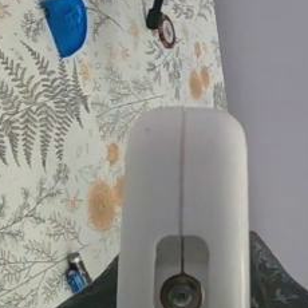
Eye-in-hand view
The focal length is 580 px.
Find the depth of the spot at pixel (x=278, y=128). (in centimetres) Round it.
85 cm
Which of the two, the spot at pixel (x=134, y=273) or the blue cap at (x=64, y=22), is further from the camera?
the blue cap at (x=64, y=22)
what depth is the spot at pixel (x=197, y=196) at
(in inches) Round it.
3 in
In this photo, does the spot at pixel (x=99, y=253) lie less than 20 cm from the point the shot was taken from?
no
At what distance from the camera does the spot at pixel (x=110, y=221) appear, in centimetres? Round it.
54 cm
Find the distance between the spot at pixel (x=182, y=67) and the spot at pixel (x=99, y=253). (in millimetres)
299 mm
